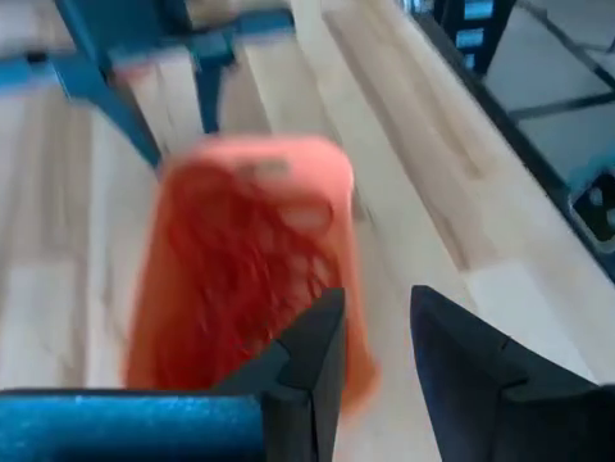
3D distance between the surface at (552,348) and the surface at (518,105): 66.2 in
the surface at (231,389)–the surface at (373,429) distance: 7.0 in
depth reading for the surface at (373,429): 8.1 in
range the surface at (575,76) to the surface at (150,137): 81.5 in
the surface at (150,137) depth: 11.2 in
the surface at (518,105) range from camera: 64.2 in
